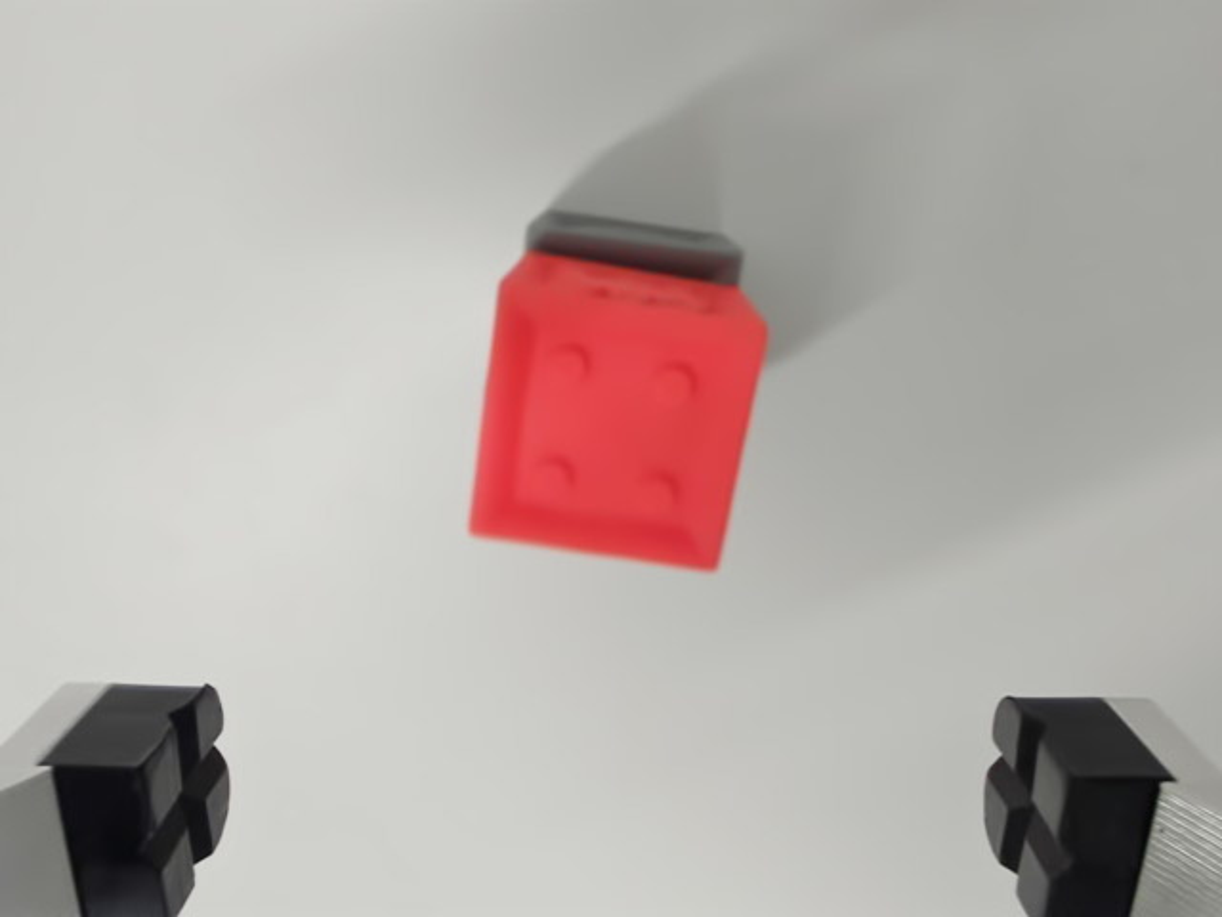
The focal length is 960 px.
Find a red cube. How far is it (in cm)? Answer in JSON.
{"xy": [625, 367], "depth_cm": 19.5}
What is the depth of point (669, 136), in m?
0.281
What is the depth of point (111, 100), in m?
0.279
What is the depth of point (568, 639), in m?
0.329
